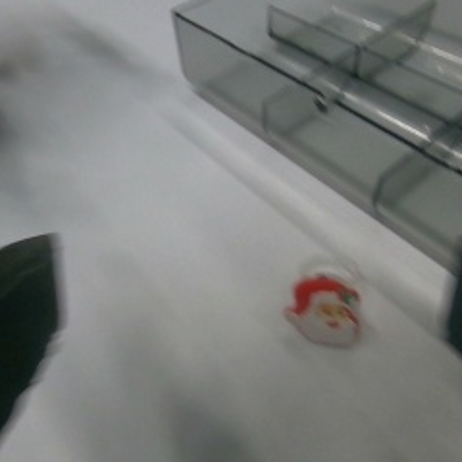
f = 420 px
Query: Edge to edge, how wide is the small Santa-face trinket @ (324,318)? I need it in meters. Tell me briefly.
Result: The estimated width of the small Santa-face trinket @ (324,318) is 0.019 m.
